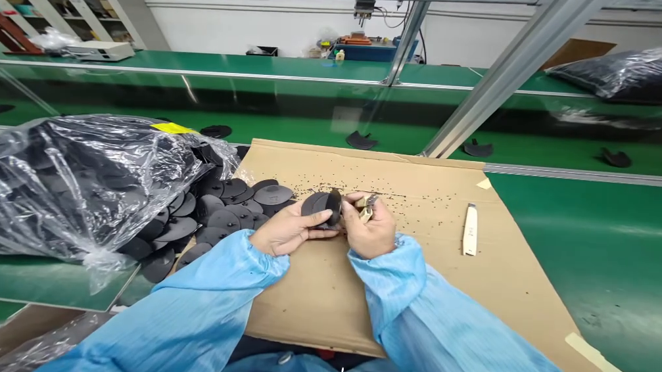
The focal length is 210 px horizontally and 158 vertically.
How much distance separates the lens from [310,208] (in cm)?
34.2

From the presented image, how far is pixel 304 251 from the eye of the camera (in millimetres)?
353

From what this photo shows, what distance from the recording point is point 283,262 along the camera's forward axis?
300 mm

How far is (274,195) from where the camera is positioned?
40.2 centimetres

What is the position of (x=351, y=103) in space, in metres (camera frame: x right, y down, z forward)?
(0.154, -0.810, 1.467)

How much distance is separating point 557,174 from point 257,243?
0.63 metres

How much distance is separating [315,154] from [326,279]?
1.063 ft

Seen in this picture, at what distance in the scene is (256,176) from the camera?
43.7 cm

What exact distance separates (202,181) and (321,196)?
0.24 metres

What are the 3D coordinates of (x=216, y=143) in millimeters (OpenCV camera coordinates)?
(-247, -119, 407)

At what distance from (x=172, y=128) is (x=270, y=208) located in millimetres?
301

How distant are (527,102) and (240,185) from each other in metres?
2.80

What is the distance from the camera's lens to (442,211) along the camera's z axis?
444mm

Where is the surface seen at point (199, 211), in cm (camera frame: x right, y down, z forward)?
(-23.5, 6.0, 35.3)

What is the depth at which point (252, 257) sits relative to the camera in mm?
254

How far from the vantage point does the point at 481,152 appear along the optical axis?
590 mm

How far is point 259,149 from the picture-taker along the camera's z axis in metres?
0.47
